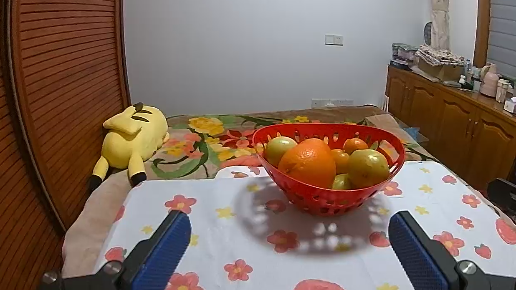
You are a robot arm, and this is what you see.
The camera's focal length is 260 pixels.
Question: If the arm drove the camera straight at either of the large orange at (307, 162) or the yellow plush toy at the same speed, which would leave more time to stop before impact?
Answer: The yellow plush toy

Question: Mirror the photo across its vertical centre line. From the large orange at (307, 162), which way is the yellow plush toy now, right or left?
Answer: Right

Question: Would pushing the large orange at (307, 162) to the left, as seen from the camera, move it toward the yellow plush toy?
Answer: Yes

